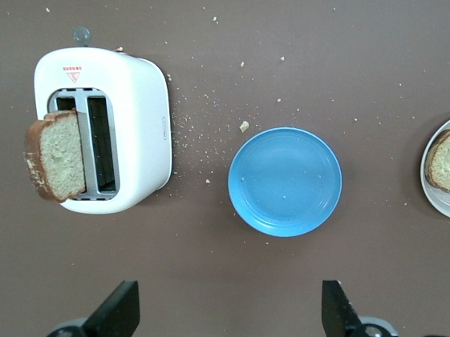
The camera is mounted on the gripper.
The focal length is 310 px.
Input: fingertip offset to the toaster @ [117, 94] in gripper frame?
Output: left by 0.16 m, up by 0.14 m and forward by 0.24 m
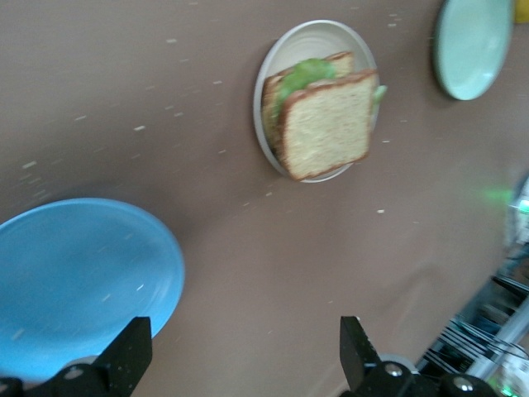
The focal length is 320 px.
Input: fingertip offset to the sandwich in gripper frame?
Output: right by 0.06 m, up by 0.15 m and forward by 0.20 m
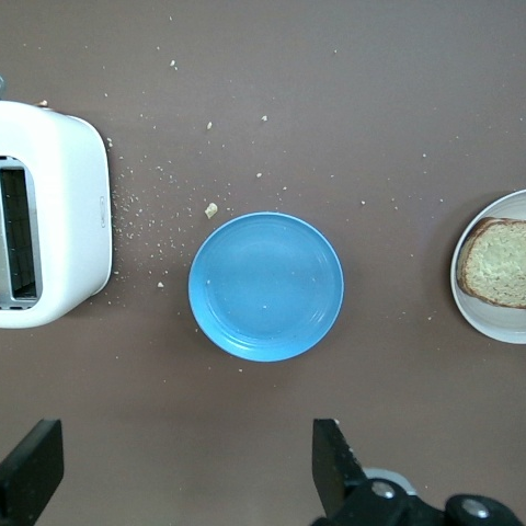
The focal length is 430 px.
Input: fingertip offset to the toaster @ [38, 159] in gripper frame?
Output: left by 0.15 m, up by 0.14 m and forward by 0.24 m
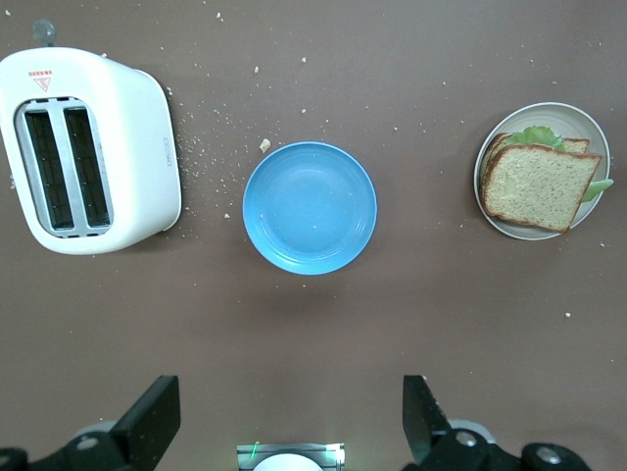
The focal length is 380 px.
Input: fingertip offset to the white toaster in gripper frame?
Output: left by 0.25 m, up by 0.17 m and forward by 0.27 m
